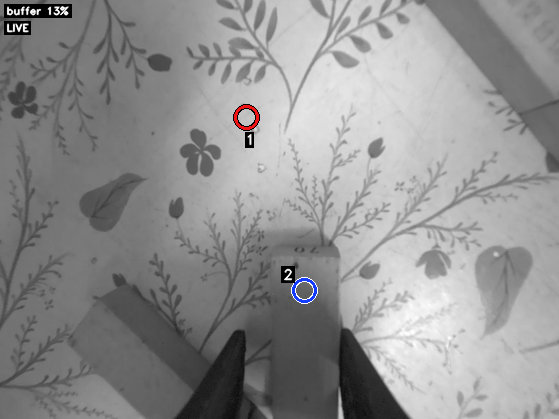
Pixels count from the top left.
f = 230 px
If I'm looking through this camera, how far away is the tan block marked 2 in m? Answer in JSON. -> {"result_m": 0.081}
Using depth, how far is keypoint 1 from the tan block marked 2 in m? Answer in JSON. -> {"result_m": 0.063}
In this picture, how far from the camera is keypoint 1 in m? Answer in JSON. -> {"result_m": 0.090}
